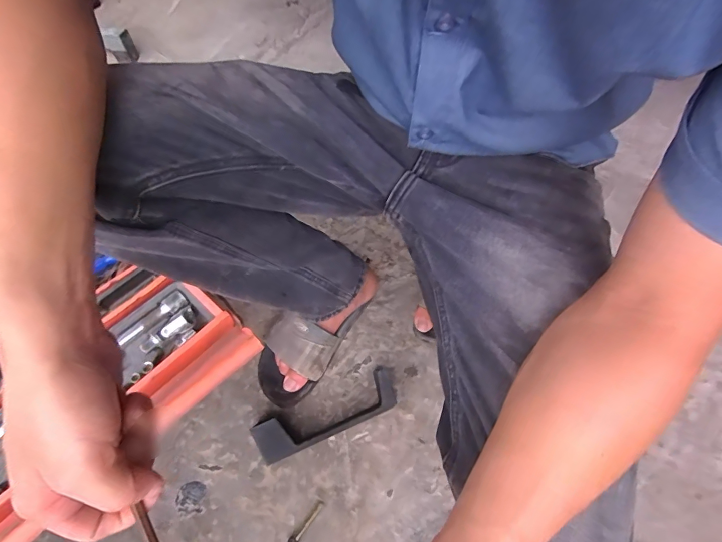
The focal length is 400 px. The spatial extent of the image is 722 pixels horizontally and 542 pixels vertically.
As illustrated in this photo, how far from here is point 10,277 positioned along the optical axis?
0.209 m

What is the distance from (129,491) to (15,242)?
0.144 meters

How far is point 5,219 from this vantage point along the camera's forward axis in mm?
214

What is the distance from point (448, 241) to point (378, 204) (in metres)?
0.087

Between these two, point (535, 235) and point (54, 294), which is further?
point (535, 235)

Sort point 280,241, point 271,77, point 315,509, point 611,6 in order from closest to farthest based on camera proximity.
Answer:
1. point 611,6
2. point 271,77
3. point 280,241
4. point 315,509

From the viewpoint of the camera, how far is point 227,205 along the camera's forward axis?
1.280 ft

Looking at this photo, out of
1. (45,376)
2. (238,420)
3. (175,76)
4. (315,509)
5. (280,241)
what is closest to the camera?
(45,376)

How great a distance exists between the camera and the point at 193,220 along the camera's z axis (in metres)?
0.369

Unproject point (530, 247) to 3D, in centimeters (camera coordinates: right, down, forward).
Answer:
(14.9, -2.1, 35.5)

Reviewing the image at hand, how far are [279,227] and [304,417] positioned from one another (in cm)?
30.2

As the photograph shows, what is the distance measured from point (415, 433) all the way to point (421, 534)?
0.122 metres

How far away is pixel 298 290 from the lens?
0.540m

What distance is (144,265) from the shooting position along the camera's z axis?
1.295 ft

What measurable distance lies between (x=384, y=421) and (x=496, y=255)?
1.125 ft

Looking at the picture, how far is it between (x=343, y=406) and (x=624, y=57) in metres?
0.534

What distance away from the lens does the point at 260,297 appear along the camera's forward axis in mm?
506

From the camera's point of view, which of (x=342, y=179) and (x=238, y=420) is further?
(x=238, y=420)

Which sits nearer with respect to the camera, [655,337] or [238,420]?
[655,337]

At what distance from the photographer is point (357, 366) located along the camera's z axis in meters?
0.639

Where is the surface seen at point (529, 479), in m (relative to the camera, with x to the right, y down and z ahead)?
(0.102, 0.126, 0.243)

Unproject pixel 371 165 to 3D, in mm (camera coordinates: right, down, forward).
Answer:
(10, -99, 380)

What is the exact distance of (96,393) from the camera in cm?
21.0
